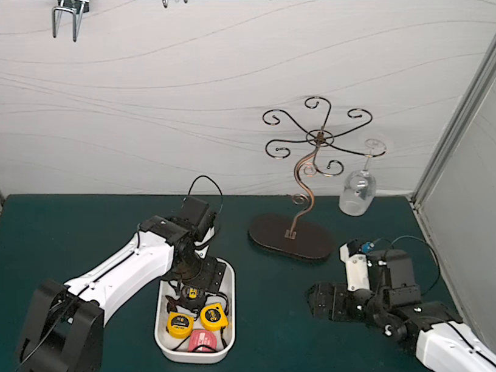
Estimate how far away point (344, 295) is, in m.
0.780
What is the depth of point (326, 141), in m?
0.904
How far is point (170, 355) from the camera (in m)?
0.898
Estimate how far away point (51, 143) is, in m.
1.116
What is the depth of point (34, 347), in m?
0.543
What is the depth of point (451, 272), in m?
1.143
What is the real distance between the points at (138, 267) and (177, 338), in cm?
37.7
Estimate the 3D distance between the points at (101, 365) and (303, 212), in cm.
65.2
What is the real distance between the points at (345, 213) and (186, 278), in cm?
40.1
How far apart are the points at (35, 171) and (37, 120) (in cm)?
16.8
